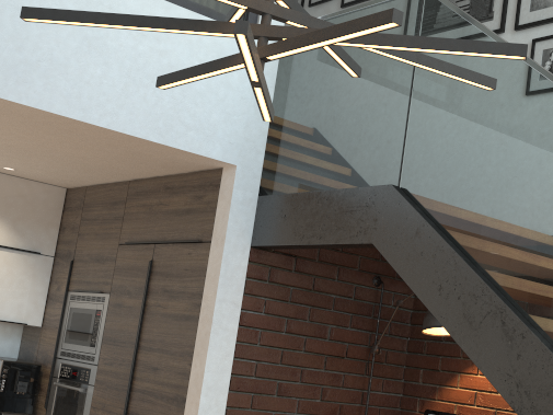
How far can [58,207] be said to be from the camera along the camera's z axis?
6.72 metres

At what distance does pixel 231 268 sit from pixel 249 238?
0.19m

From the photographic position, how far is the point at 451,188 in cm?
403

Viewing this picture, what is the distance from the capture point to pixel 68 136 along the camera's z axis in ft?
16.4

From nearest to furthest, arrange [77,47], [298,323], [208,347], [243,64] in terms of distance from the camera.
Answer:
[243,64] < [77,47] < [208,347] < [298,323]

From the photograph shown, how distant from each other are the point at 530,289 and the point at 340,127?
59.7 inches

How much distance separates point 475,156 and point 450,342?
1.79m

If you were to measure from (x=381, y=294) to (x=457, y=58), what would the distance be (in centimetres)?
178

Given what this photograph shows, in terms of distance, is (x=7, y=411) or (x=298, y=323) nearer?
(x=298, y=323)

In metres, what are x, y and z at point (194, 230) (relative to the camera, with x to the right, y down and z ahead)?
(-0.44, 0.12, 5.28)

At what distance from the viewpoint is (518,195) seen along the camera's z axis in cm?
372

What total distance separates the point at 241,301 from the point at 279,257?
0.33 m

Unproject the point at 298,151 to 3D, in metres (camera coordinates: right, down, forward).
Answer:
(0.11, -0.29, 5.00)

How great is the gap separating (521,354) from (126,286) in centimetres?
289

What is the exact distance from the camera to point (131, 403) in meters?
5.43

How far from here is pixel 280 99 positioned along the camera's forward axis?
206 inches

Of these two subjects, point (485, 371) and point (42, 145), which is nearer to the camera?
point (485, 371)

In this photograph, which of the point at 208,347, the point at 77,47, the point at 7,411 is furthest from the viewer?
the point at 7,411

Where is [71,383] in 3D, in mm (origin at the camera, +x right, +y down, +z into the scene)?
(-1366, 1186, 6669)

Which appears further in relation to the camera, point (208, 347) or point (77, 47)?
point (208, 347)

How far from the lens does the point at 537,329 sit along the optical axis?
11.5 ft

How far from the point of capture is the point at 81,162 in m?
5.68

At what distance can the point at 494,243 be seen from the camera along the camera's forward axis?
3.77m
